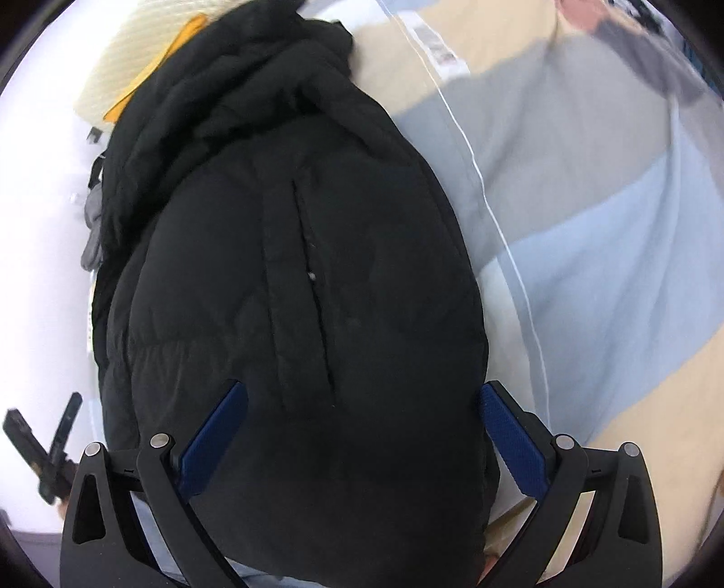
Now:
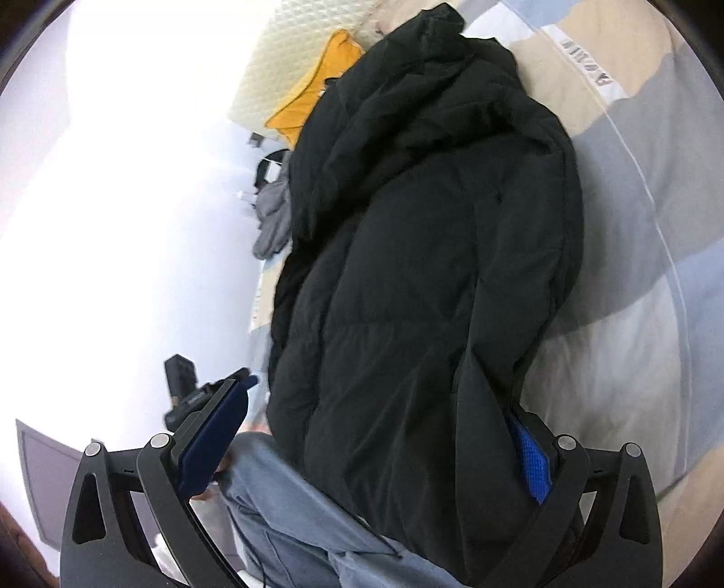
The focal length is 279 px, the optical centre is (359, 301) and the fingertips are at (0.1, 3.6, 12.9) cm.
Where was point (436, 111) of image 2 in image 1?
[239, 96]
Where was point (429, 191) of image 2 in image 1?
[219, 185]
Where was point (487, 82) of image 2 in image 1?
[300, 61]
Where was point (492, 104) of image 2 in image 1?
[299, 86]
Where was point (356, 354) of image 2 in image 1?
[156, 380]
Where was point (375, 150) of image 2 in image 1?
[176, 142]
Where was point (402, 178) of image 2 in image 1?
[197, 173]
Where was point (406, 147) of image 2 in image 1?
[203, 138]
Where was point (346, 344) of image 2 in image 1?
[146, 368]
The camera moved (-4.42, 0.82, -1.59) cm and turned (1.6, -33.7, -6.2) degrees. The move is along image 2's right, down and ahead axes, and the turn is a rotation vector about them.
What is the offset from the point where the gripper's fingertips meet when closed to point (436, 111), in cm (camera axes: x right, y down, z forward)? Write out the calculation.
In image 1: (239, 96)
Lens distortion: too large to triangulate
Estimated depth ≈ 21.9 cm
Right of the camera ≈ 7.5 cm
Down from the camera ≈ -18.6 cm
Offset = (right, down, depth) - fingertips = (7.5, -18.6, 21.9) - (0.1, 3.6, 12.9) = (7.4, -22.2, 9.0) cm
Between the fingers? no
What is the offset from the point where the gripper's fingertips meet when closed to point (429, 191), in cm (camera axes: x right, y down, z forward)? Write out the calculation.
In image 1: (219, 185)
Lens distortion: too large to triangulate
Estimated depth ≈ 24.9 cm
Right of the camera ≈ 6.8 cm
Down from the camera ≈ -10.6 cm
Offset = (right, down, depth) - fingertips = (6.8, -10.6, 24.9) - (0.1, 3.6, 12.9) = (6.7, -14.2, 12.0) cm
Between the fingers? no
